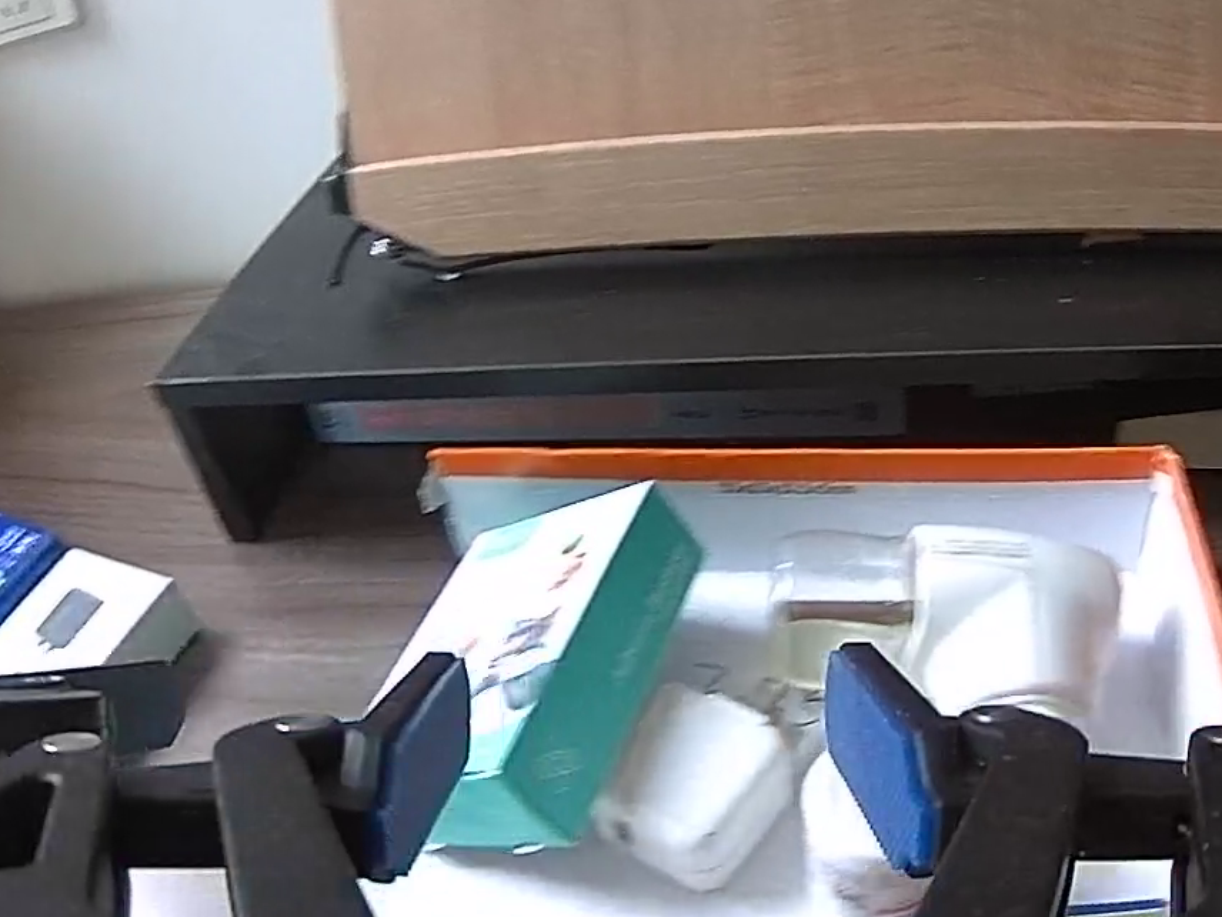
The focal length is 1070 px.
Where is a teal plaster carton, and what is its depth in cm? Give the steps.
Location: (561, 603)
Endpoints: (445, 844), (616, 490)
Apparent span = sqrt((616 - 445)^2 + (844 - 490)^2) = 393 px
Real span ≈ 10.4 cm
Depth = focal length * real span / apparent span = 1070 * 10.4 / 393 = 28.3 cm
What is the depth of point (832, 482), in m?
0.308
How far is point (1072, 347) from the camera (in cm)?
29.0
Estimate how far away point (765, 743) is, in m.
0.251
